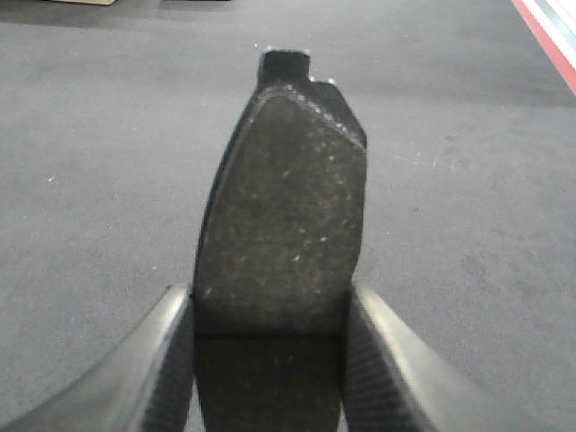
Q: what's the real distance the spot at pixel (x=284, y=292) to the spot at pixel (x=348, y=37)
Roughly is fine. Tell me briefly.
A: Approximately 84 cm.
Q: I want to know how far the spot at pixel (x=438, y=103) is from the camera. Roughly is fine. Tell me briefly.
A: Roughly 71 cm from the viewpoint.
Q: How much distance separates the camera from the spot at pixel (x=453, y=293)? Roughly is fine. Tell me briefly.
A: Maybe 45 cm.
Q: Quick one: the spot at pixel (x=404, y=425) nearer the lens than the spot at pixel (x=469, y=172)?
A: yep
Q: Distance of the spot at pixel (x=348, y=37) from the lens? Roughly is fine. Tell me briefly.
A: Somewhere near 89 cm.
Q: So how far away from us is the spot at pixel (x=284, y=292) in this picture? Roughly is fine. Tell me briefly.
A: Depth: 12 cm.
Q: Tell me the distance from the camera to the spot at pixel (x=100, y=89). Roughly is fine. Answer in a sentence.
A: It's about 72 cm away.
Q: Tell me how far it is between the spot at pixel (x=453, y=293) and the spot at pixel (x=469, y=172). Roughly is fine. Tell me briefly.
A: Best guess: 19 cm.
